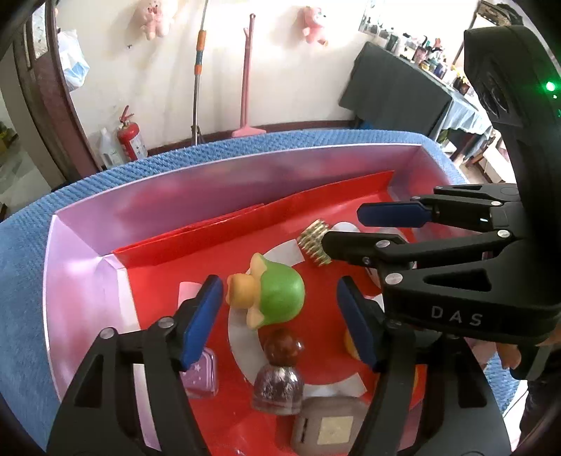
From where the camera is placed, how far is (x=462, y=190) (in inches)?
4.38

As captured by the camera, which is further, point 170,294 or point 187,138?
point 187,138

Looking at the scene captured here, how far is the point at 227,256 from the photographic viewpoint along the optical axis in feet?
0.513

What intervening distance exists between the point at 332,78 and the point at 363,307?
4.742 feet

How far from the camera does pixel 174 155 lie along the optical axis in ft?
0.675

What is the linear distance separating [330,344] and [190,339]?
0.106 m

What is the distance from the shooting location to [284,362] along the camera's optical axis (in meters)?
0.108

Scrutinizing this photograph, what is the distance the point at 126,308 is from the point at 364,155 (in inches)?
8.70

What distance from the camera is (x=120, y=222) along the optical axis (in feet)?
0.373

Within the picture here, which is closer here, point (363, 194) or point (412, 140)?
point (363, 194)

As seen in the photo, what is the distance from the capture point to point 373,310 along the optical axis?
0.262 feet

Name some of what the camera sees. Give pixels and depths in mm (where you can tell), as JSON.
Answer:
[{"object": "green toy", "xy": [277, 295], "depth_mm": 116}, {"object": "red-lined box", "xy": [88, 267]}]

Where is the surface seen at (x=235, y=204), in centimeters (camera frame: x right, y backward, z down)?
(-3.0, -14.7, -1.3)

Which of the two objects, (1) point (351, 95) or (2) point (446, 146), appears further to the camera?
(2) point (446, 146)

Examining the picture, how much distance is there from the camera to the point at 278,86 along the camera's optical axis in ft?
3.498

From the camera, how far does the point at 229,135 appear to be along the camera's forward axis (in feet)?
4.084

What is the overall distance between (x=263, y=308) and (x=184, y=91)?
114.7cm

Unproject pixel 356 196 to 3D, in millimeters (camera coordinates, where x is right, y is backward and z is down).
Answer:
(74, -197, -26)
